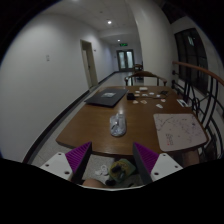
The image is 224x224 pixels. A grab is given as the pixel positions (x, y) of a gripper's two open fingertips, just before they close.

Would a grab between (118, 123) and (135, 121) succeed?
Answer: No

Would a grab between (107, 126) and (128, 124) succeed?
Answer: Yes

